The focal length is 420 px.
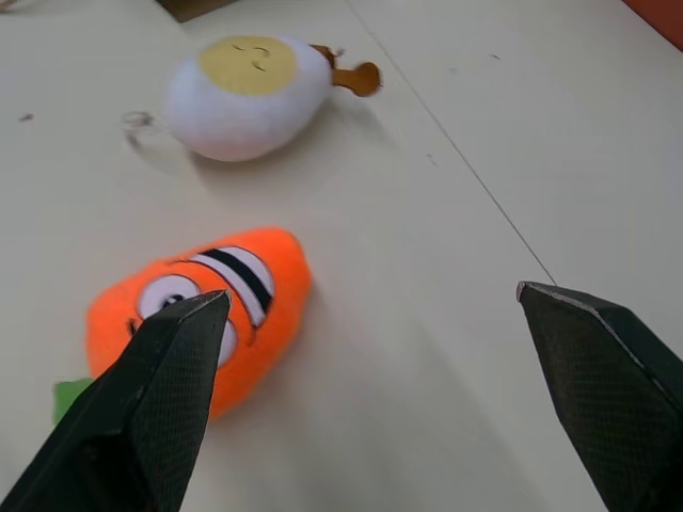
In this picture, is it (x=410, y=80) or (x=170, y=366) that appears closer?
(x=170, y=366)

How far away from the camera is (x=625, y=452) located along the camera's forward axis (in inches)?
2.60

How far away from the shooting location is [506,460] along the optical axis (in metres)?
0.181

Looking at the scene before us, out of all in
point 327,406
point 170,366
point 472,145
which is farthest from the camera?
point 472,145

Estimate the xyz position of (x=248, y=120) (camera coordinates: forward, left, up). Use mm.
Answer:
(212, 44, 69)

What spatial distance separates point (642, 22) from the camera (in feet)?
1.272

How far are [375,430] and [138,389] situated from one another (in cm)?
14.4

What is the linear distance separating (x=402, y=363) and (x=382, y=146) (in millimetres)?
133

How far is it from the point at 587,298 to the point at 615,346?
0.015m

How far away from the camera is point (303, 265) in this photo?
198mm

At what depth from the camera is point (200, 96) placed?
8.22 inches

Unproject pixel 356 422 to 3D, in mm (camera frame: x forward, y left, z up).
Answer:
(185, -9, -74)

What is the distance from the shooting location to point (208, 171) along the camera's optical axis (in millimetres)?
228

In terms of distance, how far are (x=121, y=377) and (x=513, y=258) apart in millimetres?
227

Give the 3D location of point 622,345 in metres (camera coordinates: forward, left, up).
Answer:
(0.067, -0.046, -0.014)

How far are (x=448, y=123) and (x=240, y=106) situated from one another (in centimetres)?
14.4

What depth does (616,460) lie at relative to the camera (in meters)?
0.068

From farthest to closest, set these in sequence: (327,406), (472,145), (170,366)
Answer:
(472,145) → (327,406) → (170,366)

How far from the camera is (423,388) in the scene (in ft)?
0.648

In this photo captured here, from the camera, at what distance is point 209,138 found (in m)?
0.214

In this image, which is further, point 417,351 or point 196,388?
point 417,351

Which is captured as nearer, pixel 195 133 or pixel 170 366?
pixel 170 366

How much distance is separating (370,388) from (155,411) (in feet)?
0.464
